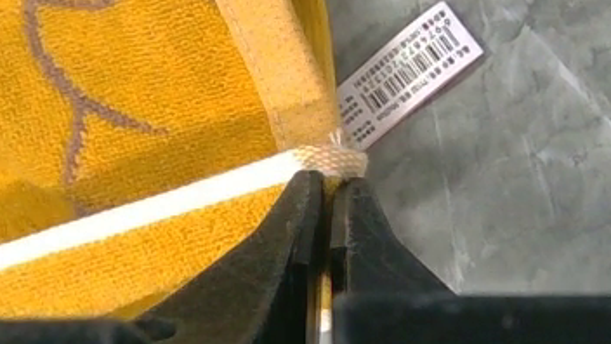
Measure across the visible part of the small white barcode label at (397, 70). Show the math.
Actual span ≈ 1.7 cm
Opposite edges: (380, 48), (423, 104)
Span in pixels = √((423 − 380)² + (104 − 48)²) = 71 px
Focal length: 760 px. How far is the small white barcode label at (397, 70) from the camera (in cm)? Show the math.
Depth = focal length × actual span ÷ span in pixels = 760 × 1.7 ÷ 71 = 18.2 cm
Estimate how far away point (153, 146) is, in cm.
18.3
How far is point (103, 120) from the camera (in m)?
0.185
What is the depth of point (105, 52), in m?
0.181
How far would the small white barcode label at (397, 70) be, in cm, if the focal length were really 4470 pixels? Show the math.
Depth = focal length × actual span ÷ span in pixels = 4470 × 1.7 ÷ 71 = 107.0 cm
